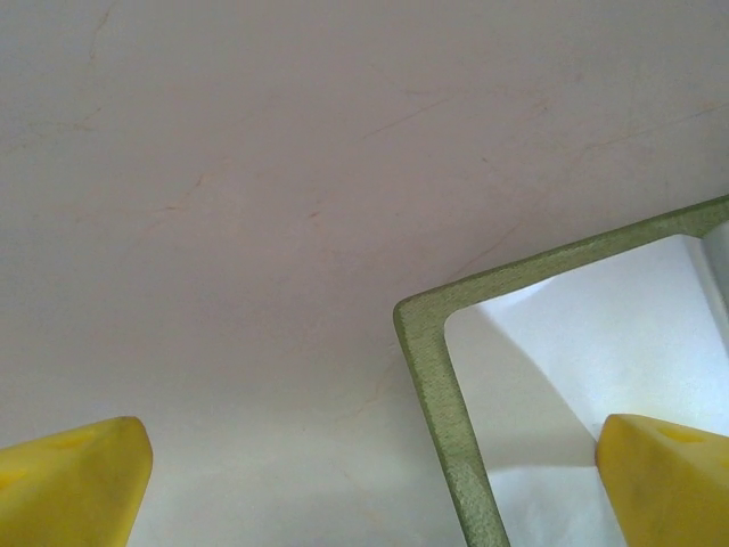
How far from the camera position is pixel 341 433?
0.444 feet

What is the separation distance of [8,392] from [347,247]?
147mm

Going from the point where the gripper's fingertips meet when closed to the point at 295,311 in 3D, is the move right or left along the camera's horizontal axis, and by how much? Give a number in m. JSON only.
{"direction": "left", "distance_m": 0.023}

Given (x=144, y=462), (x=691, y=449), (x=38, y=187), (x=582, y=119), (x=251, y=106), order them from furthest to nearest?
(x=38, y=187), (x=251, y=106), (x=582, y=119), (x=144, y=462), (x=691, y=449)

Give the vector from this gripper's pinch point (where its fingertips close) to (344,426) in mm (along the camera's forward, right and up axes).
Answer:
(41, -8, -12)

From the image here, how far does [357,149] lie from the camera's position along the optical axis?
13.4 cm

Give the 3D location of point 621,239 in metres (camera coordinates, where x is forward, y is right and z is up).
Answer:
(0.109, 0.063, 0.008)

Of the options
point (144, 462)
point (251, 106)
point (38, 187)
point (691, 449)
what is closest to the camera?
point (691, 449)

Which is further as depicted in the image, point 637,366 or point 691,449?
point 637,366

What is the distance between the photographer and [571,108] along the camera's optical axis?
0.119m

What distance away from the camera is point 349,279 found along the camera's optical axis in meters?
0.135

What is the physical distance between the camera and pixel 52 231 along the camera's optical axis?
165 mm

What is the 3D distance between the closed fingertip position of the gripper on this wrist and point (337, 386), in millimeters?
43

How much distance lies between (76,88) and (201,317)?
9.8cm

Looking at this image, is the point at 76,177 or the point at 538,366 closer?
the point at 538,366

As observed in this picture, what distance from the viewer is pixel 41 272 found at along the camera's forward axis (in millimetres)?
166

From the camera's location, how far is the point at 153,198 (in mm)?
153

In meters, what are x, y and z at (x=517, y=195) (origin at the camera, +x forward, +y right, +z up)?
(0.122, 0.042, 0.021)

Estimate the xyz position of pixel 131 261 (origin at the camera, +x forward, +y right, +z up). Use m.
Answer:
(0.156, -0.082, 0.004)

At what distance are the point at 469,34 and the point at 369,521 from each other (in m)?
0.144

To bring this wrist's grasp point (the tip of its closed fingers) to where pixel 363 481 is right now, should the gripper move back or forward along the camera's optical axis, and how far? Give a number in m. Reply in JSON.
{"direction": "forward", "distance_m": 0.040}

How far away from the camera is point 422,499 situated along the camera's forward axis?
5.07 inches

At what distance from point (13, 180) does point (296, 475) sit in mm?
154

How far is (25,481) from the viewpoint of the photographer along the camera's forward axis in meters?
0.068

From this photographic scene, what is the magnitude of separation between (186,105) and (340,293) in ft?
0.272

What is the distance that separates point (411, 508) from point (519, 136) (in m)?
0.110

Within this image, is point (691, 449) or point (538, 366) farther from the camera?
point (538, 366)
